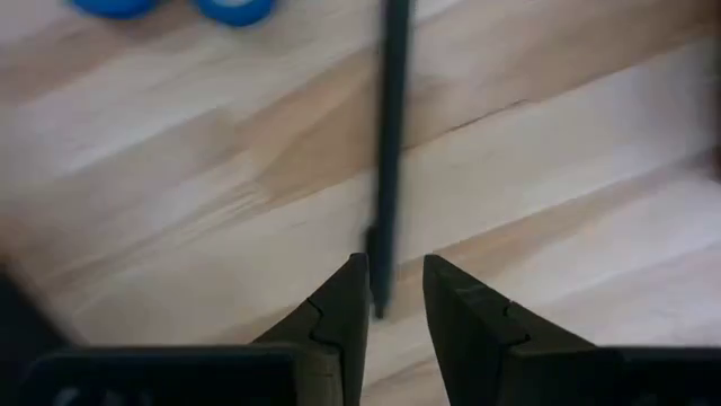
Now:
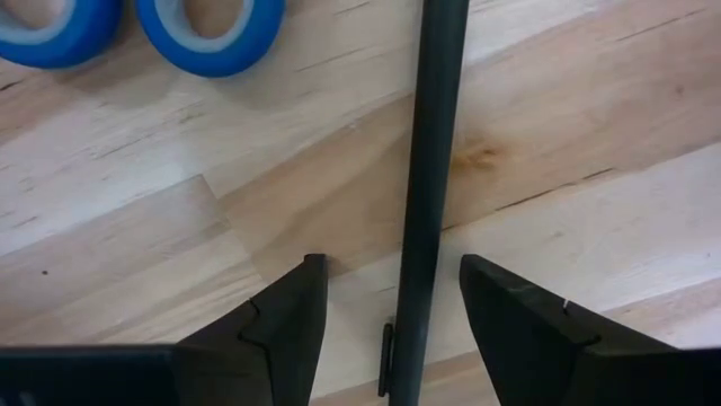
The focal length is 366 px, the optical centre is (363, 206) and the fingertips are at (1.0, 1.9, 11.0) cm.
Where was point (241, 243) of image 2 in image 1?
[251, 162]
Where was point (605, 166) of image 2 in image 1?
[519, 98]
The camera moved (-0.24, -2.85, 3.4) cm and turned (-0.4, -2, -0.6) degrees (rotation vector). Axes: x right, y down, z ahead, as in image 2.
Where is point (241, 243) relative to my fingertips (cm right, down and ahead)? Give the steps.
In image 1: (251, 162)
Lens distortion: small
Corrected for the turn = (251, 162) rotated by (0.4, 2, 0.6) degrees = (265, 159)
Parallax in y = 159 - 243 = -84 px
Pixels from centre = 159 - 206 = -47 px
Depth = (focal length * move down - pixels from centre * move ahead) / parallax = (366 * (-2.85) - (-47) * 3.4) / (-84) = (-1043.1 - (-159.8)) / (-84) = -883.3 / (-84) = 10.5 cm
Right of the camera = (x - centre x) * depth / focal length = (241 - 363) * 10.5 / 366 = -3.5 cm
Down from the camera = (y - centre y) * depth / focal length = (243 - 206) * 10.5 / 366 = 1.1 cm
Offset = (right, down, depth) - fingertips = (-3.5, 1.1, 10.5) - (1.0, 1.9, 11.0) = (-4.5, -0.8, -0.5) cm
Between the fingers? maybe
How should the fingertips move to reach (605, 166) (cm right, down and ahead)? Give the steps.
In image 1: (519, 98)
Lens distortion: small
Corrected for the turn = (519, 98) rotated by (0.4, 2, 0.6) degrees = (536, 95)
Parallax in y = 95 - 166 = -71 px
Pixels from centre = 95 - 206 = -111 px
Depth = (focal length * move down - pixels from centre * move ahead) / parallax = (366 * (-2.85) - (-111) * 3.4) / (-71) = (-1043.1 - (-377.4)) / (-71) = -665.7 / (-71) = 9.4 cm
Right of the camera = (x - centre x) * depth / focal length = (605 - 363) * 9.4 / 366 = 6.2 cm
Down from the camera = (y - centre y) * depth / focal length = (166 - 206) * 9.4 / 366 = -1.0 cm
Offset = (right, down, depth) - fingertips = (6.2, -1.0, 9.4) - (1.0, 1.9, 11.0) = (5.2, -2.9, -1.6) cm
Between the fingers? no
